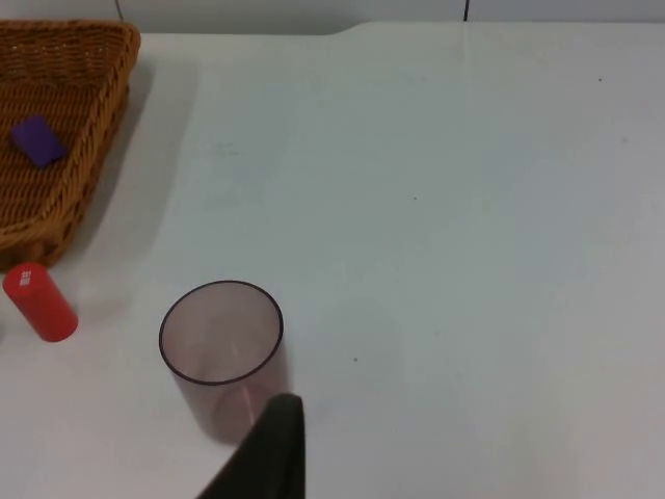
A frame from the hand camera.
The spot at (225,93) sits 66cm from the camera.
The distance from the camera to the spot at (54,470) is 40cm.
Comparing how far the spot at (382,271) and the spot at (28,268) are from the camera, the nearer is the spot at (28,268).
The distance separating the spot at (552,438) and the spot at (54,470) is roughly 31cm.
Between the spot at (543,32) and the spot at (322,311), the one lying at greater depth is the spot at (543,32).
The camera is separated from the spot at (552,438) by 40cm.
